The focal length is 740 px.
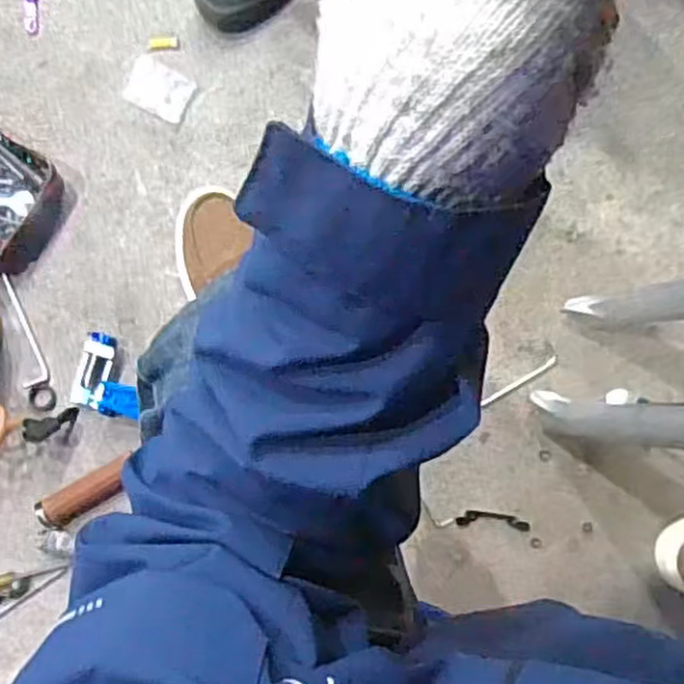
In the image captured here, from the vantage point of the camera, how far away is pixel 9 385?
85.8 cm

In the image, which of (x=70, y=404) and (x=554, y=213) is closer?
(x=70, y=404)

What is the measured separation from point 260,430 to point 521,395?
741 mm

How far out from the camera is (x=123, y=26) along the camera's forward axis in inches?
36.42

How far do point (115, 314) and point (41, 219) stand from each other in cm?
14.6

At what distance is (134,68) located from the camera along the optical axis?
919mm

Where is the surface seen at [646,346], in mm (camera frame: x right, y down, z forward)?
(359, 14, 1002)

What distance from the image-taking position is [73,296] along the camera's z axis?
89.4 cm

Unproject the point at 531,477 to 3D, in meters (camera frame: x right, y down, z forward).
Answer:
(0.221, 0.170, 0.955)

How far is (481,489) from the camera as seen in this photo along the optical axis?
0.945 m

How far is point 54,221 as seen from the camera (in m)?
0.887

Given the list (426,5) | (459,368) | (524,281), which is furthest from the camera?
(524,281)

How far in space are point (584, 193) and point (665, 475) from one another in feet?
1.152

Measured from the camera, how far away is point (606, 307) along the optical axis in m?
0.939

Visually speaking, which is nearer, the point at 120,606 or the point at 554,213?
the point at 120,606

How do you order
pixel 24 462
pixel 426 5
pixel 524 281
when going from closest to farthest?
pixel 426 5 → pixel 24 462 → pixel 524 281

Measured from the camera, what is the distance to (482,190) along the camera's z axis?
0.219 m

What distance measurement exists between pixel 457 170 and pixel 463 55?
3.0 centimetres

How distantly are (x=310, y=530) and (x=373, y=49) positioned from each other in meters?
0.185

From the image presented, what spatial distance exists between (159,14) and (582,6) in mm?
863

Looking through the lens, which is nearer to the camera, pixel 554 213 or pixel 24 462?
pixel 24 462

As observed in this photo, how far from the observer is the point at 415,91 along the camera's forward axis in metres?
0.193

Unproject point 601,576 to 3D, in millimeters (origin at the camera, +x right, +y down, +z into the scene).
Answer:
(302, 287, 945)
